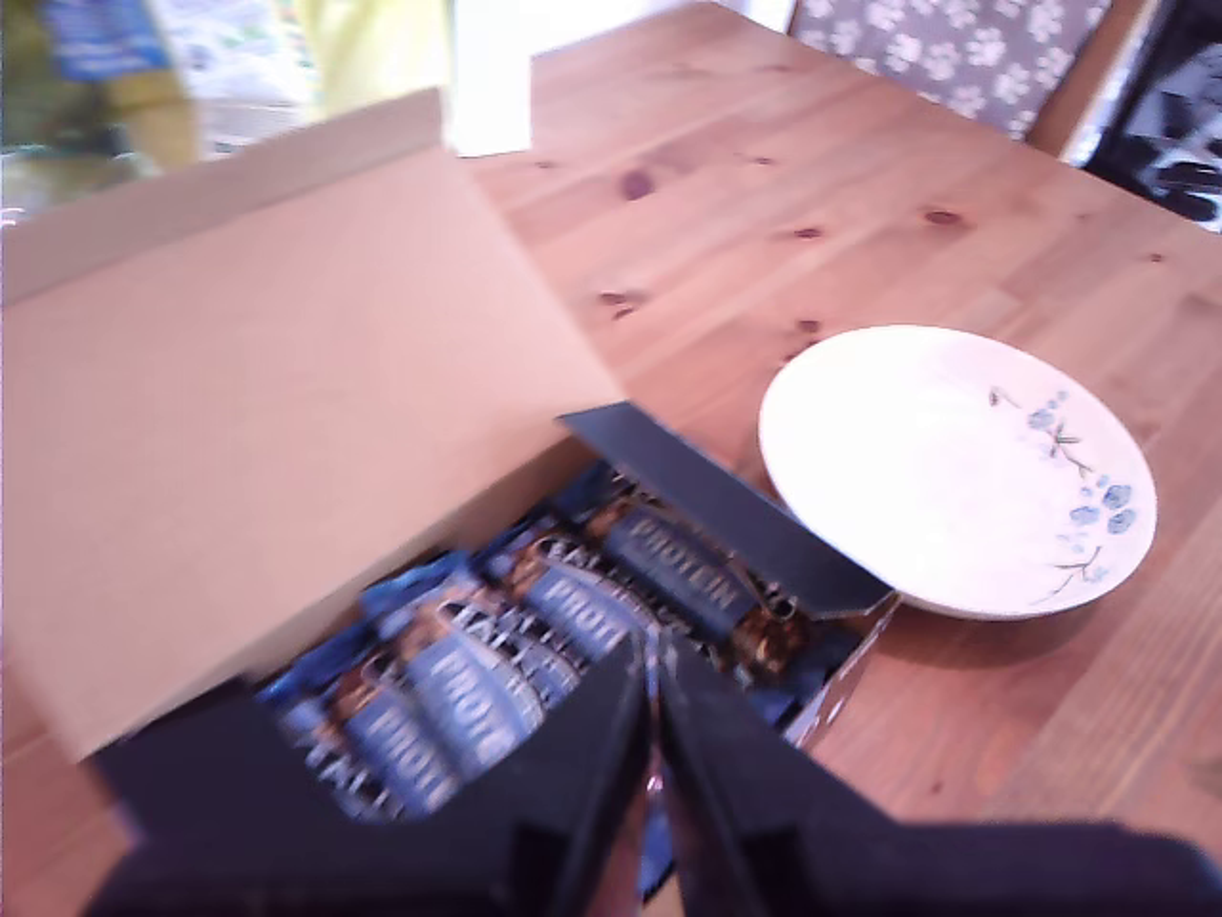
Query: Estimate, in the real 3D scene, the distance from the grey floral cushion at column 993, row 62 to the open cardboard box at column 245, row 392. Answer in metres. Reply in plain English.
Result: I'd say 0.710 metres.
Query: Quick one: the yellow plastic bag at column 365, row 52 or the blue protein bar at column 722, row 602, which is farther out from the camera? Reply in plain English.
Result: The yellow plastic bag sits farther back.
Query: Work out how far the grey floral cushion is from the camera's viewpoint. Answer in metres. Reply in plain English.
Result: The grey floral cushion sits about 0.749 metres away.
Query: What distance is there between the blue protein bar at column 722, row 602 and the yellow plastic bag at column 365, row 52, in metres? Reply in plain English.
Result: The distance is about 0.429 metres.
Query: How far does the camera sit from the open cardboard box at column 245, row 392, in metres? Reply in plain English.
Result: Maybe 0.310 metres.
